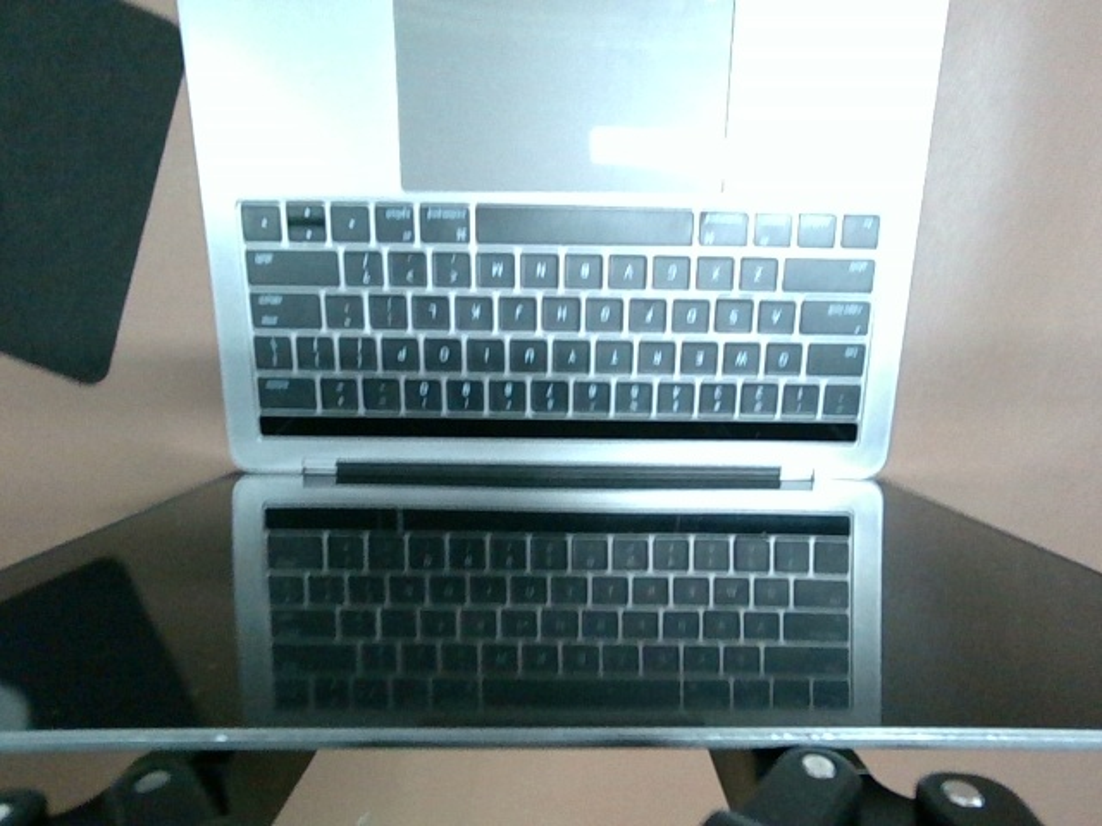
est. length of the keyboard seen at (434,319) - 270 mm
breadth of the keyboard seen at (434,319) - 94 mm
